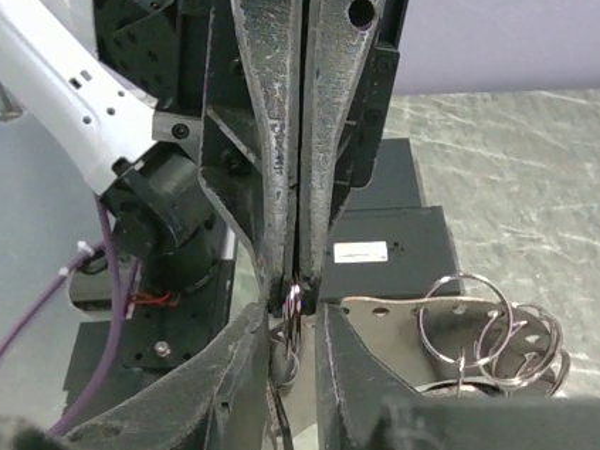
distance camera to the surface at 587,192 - 60.5 cm
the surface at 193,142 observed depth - 21.6 cm
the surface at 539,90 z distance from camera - 75.8 cm
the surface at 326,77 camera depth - 16.0 cm
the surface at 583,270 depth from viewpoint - 54.0 cm
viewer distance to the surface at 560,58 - 72.6 cm
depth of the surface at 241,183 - 19.1 cm
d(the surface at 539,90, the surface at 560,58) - 4.6 cm
